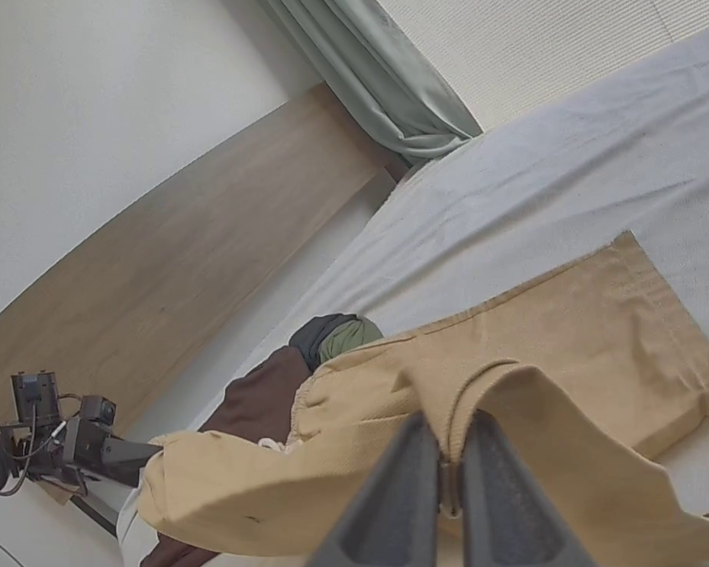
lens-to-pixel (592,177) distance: 50.2 centimetres
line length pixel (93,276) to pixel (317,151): 76.7 centimetres
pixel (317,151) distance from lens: 129.3 centimetres
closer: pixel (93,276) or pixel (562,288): pixel (562,288)
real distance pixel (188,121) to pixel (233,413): 90.9 centimetres
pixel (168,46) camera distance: 112.9 centimetres
